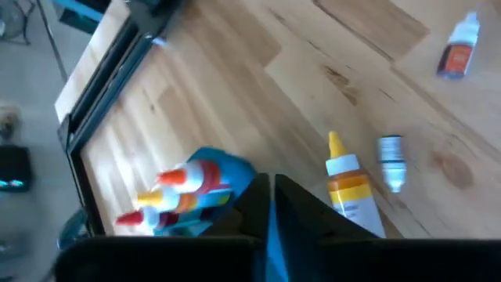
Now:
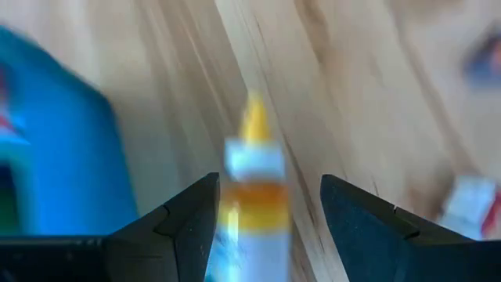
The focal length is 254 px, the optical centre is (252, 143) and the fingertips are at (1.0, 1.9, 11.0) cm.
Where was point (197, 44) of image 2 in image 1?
[282, 117]
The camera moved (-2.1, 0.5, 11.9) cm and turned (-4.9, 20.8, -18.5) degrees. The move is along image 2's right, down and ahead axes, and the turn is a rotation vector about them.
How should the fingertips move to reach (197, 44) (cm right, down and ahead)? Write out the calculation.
Match in image 1: (282, 117)
Lens distortion: small
Without the rotation = (282, 117) rotated by (4.9, -20.8, 18.5) degrees = (200, 90)
Parallax in y = 90 - 44 = 46 px
Pixels from centre = 90 - 143 = -53 px
Depth = (focal length * move down - pixels from centre * move ahead) / parallax = (254 * 0.5 - (-53) * 11.9) / 46 = (127 - (-630.7)) / 46 = 757.7 / 46 = 16.5 cm
Right of the camera = (x - centre x) * depth / focal length = (197 - 252) * 16.5 / 254 = -3.6 cm
Down from the camera = (y - centre y) * depth / focal length = (44 - 143) * 16.5 / 254 = -6.4 cm
Offset = (right, down, depth) - fingertips = (-3.6, -6.4, 16.5) - (1.0, 1.9, 11.0) = (-4.6, -8.3, 5.5) cm
Between the fingers? no
